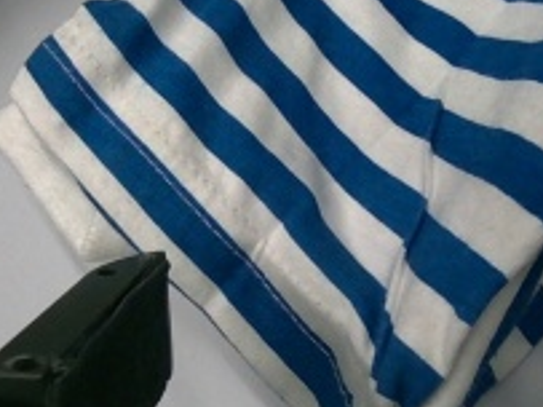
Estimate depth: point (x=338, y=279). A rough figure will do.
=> approximately 108 mm
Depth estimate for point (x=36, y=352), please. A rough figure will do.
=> approximately 67 mm
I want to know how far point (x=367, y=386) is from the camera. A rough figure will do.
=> approximately 91 mm
